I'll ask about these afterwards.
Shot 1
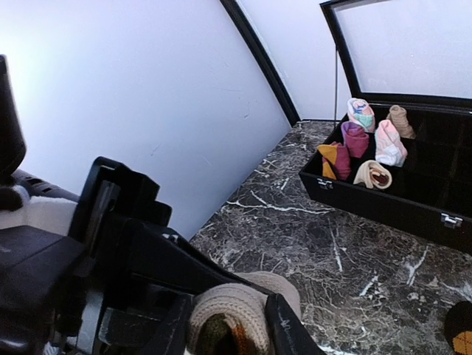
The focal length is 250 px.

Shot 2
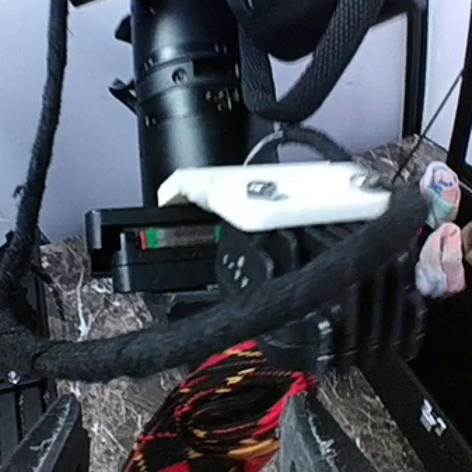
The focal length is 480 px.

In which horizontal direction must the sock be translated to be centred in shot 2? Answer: left
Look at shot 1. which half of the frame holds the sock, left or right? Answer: right
